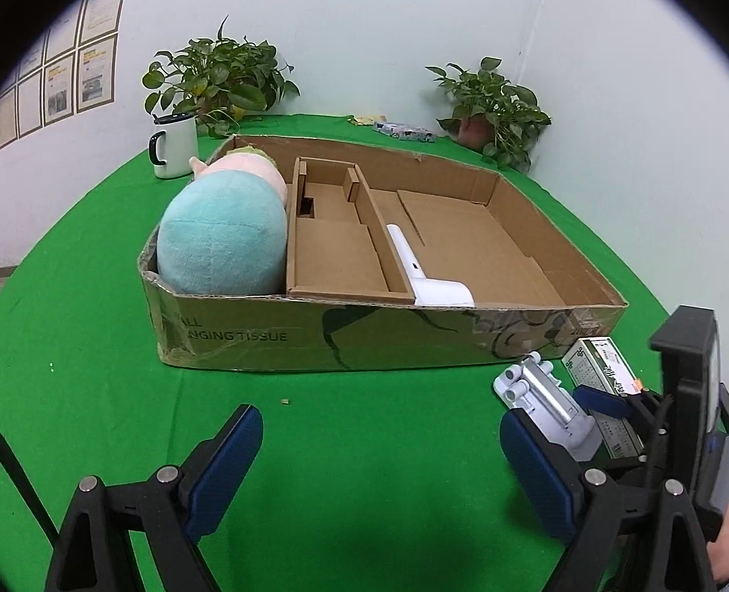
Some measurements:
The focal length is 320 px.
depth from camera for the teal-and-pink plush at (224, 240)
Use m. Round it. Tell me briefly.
It's 0.17 m away.
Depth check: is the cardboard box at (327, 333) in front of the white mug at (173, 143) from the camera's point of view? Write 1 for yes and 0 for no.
1
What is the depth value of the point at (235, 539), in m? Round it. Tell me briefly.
Depth: 0.13 m.
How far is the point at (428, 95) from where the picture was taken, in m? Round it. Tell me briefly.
I'd estimate 1.12 m.
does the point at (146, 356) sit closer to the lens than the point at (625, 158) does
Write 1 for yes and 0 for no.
1
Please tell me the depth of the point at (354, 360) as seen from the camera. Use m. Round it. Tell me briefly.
0.22 m from the camera.
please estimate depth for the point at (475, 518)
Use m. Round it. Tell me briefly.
0.16 m from the camera.
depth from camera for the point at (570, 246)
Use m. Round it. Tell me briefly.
0.34 m.
